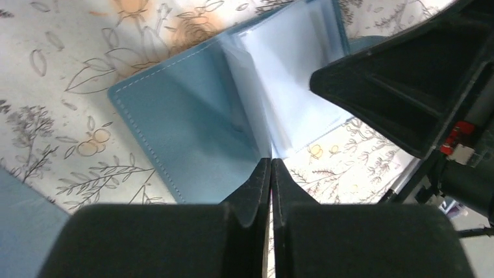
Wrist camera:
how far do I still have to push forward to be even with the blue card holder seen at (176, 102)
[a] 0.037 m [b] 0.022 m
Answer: a
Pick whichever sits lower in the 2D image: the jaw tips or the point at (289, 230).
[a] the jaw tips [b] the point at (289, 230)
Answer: b
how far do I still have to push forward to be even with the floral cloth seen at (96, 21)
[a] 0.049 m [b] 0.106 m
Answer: a
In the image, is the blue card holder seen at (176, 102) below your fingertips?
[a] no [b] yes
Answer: a
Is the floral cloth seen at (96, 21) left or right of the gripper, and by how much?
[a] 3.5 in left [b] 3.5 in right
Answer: a
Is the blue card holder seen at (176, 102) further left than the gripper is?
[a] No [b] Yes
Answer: b
